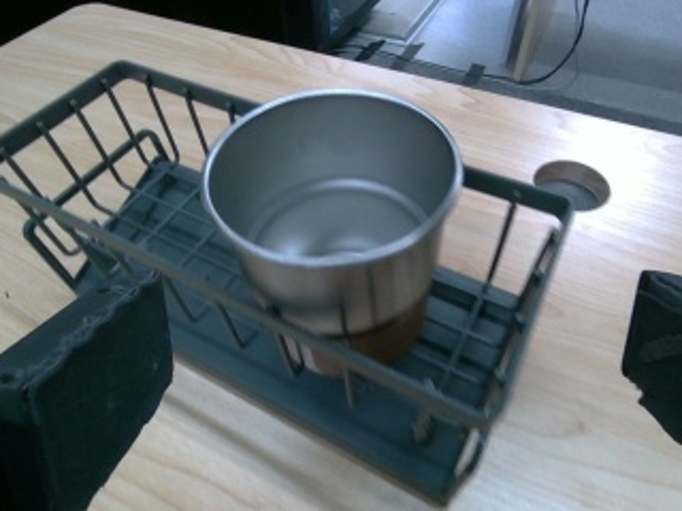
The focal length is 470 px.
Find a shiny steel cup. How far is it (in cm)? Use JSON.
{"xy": [331, 190], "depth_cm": 18.9}
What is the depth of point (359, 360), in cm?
13.1
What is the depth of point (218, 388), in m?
0.234
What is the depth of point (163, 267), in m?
0.156
